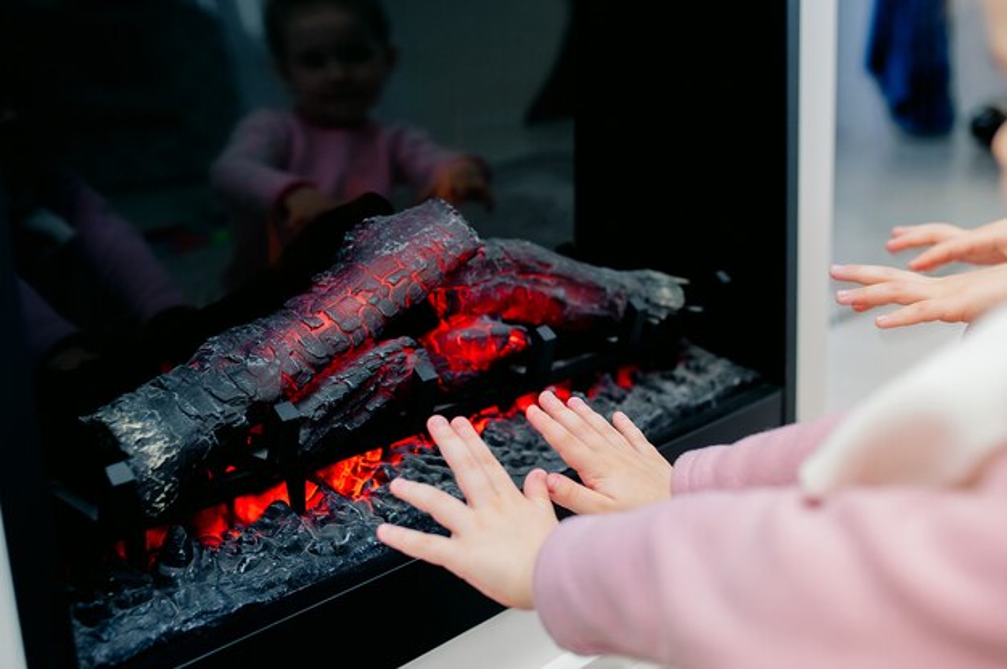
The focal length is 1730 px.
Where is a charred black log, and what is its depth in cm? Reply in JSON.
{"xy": [282, 348], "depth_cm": 117.7}
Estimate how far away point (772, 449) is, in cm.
98.1
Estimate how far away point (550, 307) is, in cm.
136.3
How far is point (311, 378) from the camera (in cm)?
118.5
